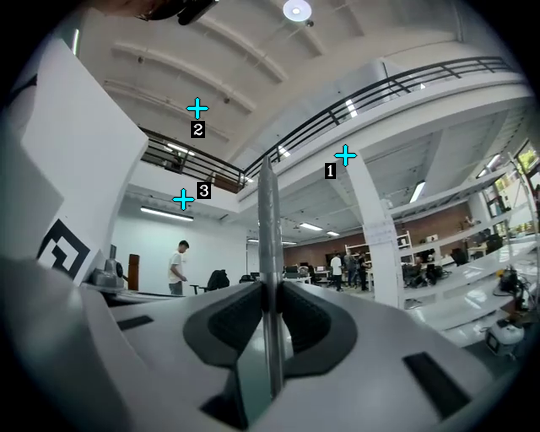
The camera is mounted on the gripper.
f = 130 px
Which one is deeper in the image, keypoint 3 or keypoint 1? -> The more distant is keypoint 3.
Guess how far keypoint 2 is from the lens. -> I'd estimate 3.18 m.
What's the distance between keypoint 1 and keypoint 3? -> Roughly 2.64 m.
